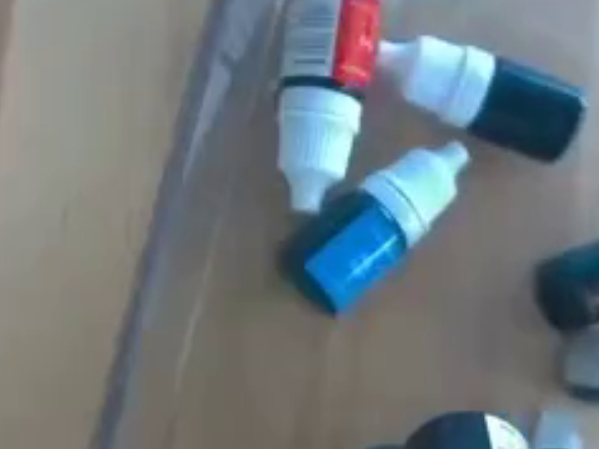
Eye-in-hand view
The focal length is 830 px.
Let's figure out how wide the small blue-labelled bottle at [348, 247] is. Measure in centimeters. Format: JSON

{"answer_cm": 1.8}

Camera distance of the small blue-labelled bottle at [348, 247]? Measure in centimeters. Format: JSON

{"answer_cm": 18.2}

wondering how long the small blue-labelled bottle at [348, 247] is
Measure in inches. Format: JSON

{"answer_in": 2.1}

